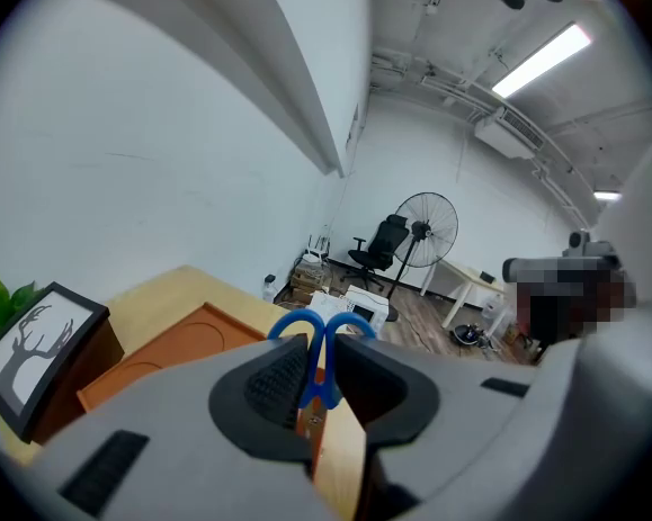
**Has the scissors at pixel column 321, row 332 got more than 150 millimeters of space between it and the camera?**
No

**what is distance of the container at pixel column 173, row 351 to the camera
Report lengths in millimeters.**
175 millimeters

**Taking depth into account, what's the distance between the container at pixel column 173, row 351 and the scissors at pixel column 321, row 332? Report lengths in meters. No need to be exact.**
0.24 meters

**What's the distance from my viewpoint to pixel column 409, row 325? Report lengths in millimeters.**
1975 millimeters

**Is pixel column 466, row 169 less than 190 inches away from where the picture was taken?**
Yes

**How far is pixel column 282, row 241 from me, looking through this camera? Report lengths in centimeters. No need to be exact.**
133 centimeters

